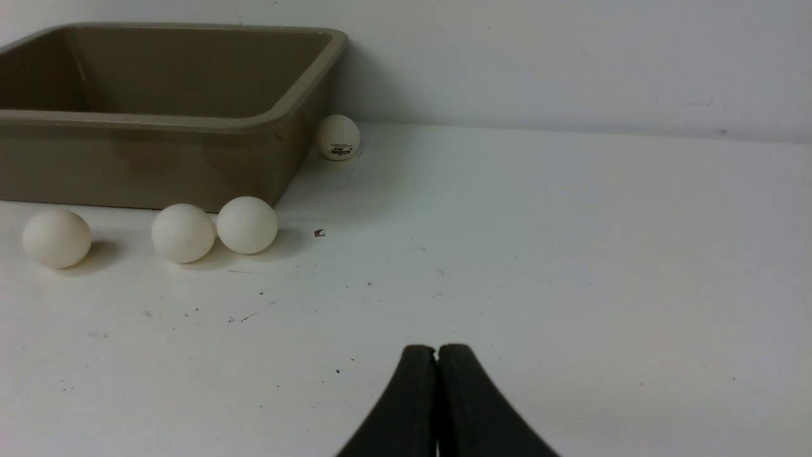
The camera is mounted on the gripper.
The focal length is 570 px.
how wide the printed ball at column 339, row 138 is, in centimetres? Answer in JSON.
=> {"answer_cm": 4.0}
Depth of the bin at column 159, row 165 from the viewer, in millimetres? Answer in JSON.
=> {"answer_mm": 420}
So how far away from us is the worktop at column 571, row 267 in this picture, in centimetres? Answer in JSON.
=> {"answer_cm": 39.2}
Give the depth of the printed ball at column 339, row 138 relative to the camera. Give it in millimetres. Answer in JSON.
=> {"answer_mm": 509}
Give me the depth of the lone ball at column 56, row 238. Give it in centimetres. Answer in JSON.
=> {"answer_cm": 38.1}
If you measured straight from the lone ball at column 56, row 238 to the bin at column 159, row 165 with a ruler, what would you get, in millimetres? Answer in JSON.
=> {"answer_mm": 82}
